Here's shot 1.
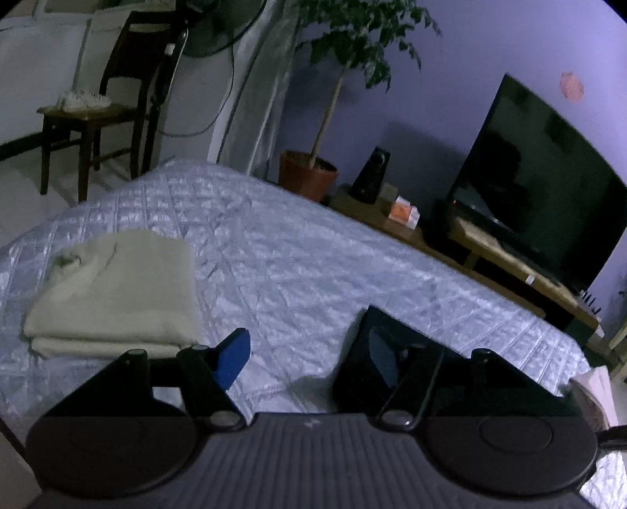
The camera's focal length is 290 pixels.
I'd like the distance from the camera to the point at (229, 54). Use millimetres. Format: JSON {"result_mm": 875}
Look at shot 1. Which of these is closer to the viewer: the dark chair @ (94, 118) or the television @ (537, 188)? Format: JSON {"result": "dark chair"}
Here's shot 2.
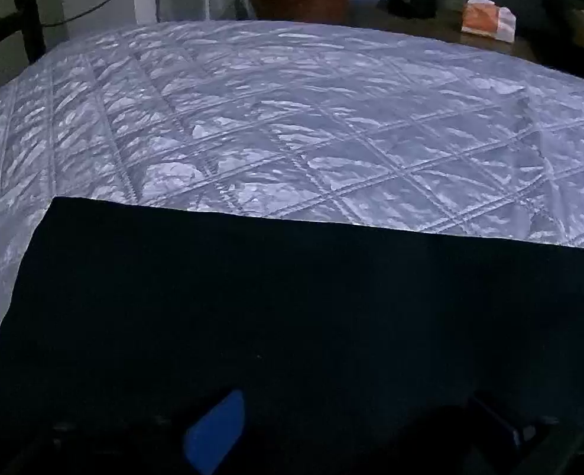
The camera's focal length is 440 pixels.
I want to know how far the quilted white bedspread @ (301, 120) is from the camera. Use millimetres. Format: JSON {"result_mm": 308}
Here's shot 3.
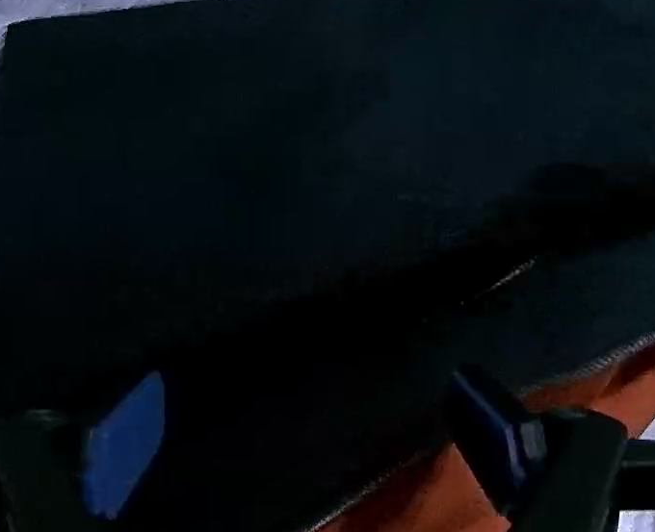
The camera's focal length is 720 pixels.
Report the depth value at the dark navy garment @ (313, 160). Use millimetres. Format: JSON {"result_mm": 254}
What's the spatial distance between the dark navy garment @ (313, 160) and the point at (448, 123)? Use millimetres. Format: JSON {"result_mm": 57}
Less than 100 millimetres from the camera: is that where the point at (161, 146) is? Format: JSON {"result": false}
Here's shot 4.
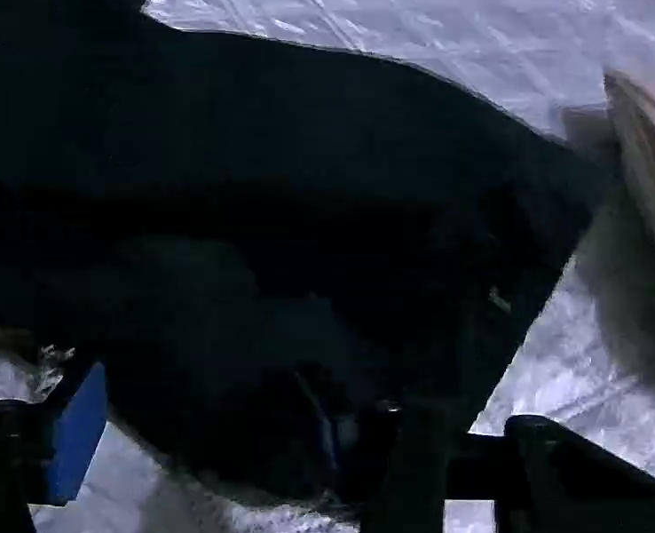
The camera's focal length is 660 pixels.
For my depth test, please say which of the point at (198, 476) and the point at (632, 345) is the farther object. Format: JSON {"result": "point at (632, 345)"}
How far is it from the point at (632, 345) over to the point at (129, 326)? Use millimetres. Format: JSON {"result_mm": 192}
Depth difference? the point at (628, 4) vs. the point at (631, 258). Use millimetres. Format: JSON {"result_mm": 200}
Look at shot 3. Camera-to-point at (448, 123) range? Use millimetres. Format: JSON {"result_mm": 272}
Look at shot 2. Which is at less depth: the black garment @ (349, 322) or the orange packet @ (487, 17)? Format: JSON {"result": "black garment"}
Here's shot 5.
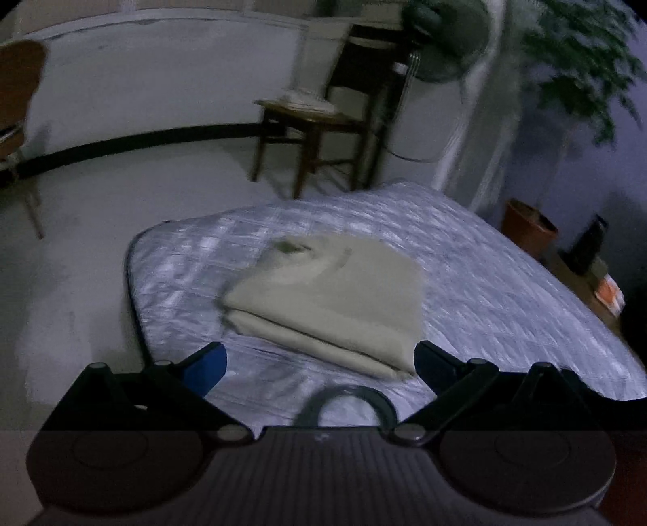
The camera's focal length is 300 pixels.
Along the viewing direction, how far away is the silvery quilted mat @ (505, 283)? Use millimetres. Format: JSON {"result_mm": 417}
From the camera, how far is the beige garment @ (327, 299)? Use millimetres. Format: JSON {"result_mm": 247}
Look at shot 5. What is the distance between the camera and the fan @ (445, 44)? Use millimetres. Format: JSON {"result_mm": 734}
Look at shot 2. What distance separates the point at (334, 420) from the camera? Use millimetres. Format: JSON {"result_mm": 140}
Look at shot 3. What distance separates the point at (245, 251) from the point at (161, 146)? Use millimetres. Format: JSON {"result_mm": 66}
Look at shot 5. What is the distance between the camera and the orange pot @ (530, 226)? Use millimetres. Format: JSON {"result_mm": 833}
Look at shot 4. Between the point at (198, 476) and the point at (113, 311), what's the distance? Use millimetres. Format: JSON {"result_mm": 52}
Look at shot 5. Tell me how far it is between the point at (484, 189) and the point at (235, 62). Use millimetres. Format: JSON {"result_mm": 1827}
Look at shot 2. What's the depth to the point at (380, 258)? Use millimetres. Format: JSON {"result_mm": 195}
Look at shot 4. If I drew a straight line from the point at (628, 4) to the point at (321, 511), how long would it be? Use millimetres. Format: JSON {"result_mm": 480}
